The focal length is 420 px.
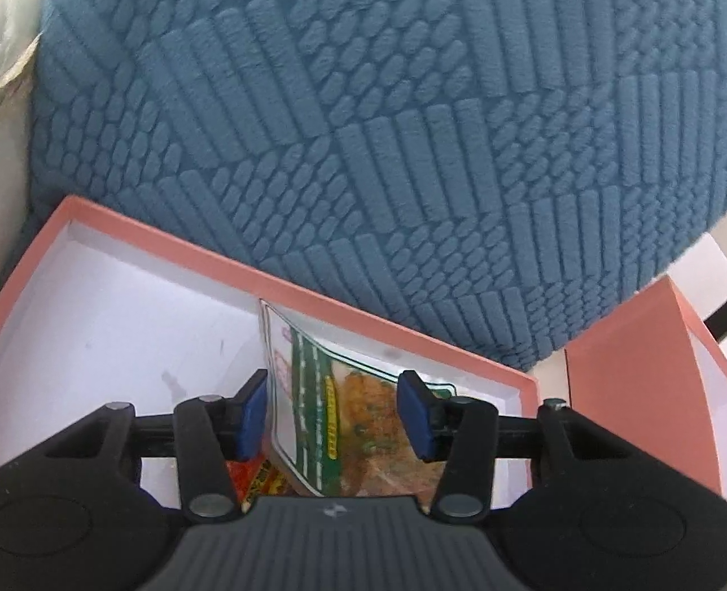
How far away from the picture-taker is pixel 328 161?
172mm

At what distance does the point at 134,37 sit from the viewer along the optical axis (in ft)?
0.38

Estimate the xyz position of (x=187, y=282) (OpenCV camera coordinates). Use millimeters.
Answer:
(-89, -6, 204)

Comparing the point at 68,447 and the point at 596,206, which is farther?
the point at 596,206

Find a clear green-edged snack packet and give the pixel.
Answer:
(338, 424)

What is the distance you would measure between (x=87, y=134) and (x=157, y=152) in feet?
0.11

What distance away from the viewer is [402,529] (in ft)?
0.18

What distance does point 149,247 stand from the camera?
0.19 m

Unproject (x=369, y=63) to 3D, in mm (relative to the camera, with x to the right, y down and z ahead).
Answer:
(3, -84, 138)

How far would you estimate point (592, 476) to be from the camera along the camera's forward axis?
0.06 metres

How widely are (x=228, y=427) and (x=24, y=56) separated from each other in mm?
146

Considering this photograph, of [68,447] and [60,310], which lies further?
[60,310]

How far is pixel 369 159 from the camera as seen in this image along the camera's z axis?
17.2 centimetres

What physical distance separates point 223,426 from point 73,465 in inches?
1.68

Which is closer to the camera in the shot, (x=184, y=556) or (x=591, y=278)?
(x=184, y=556)

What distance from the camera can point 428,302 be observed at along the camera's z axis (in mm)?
246

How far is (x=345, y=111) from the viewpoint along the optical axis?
0.503 feet

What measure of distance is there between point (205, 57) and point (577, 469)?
165 mm
